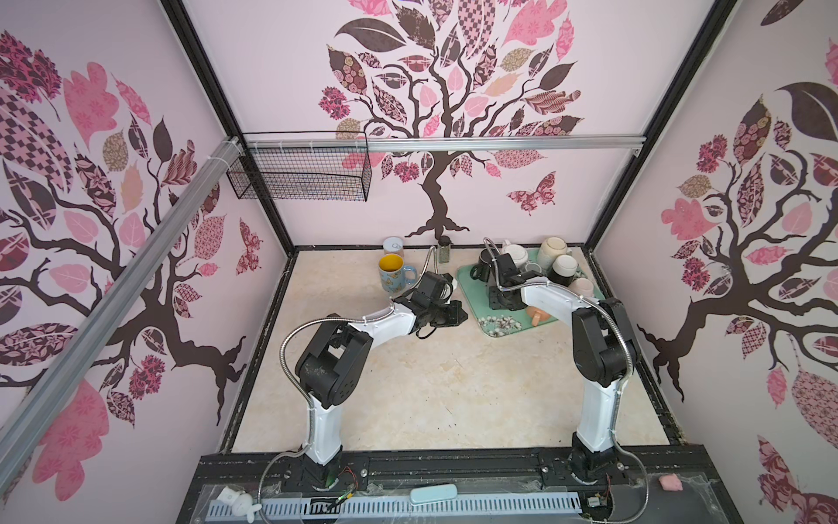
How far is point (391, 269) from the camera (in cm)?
102.3
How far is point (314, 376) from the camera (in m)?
0.51
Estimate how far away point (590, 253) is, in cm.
127.0
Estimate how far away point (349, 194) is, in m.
0.89
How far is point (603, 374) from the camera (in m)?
0.53
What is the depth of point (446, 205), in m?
1.16
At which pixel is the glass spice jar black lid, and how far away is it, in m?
(444, 242), 1.129 m
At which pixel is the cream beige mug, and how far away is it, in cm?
(551, 247), 110.6 cm
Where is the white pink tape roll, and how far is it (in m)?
(392, 245), 1.159 m
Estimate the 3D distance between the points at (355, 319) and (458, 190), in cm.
69.5
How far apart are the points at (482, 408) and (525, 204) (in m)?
0.72
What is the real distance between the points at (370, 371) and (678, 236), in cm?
92.8
